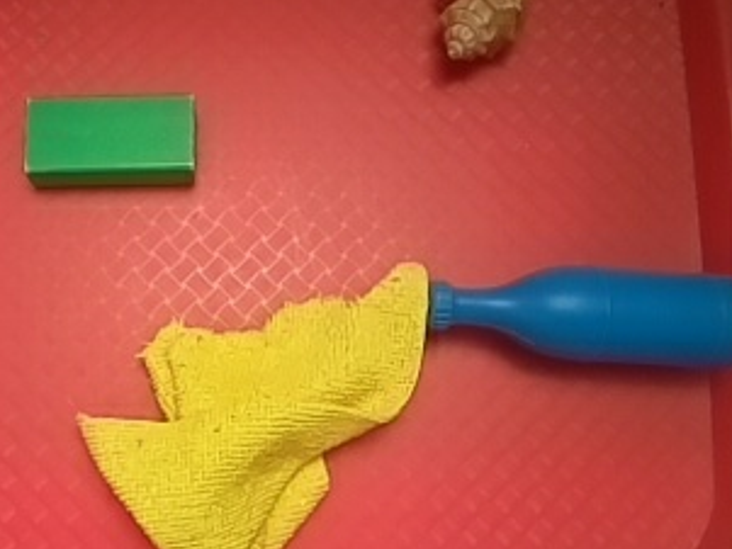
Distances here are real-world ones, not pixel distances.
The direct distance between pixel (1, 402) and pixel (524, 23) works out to 0.25 meters.
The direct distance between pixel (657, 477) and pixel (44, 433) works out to 0.23 meters.
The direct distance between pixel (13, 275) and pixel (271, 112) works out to 0.12 meters.
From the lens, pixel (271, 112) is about 0.32 meters away.
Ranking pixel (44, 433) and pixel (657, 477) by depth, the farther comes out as pixel (657, 477).
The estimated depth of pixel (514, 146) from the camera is 0.33 meters.
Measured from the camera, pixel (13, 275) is 0.28 meters away.
